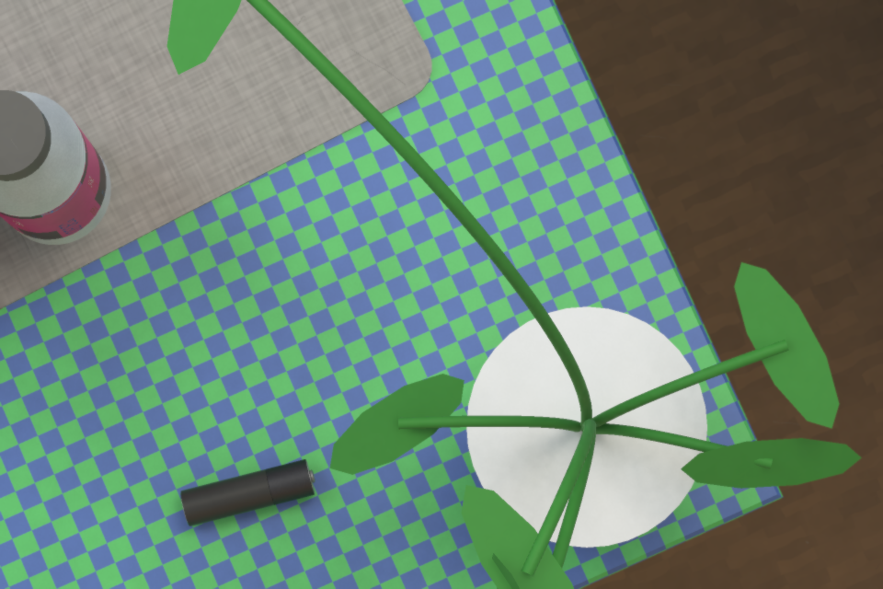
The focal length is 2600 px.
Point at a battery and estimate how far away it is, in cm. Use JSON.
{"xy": [247, 492], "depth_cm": 99.7}
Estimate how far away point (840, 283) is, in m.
1.76
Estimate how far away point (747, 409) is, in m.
1.75
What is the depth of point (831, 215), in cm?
177.0
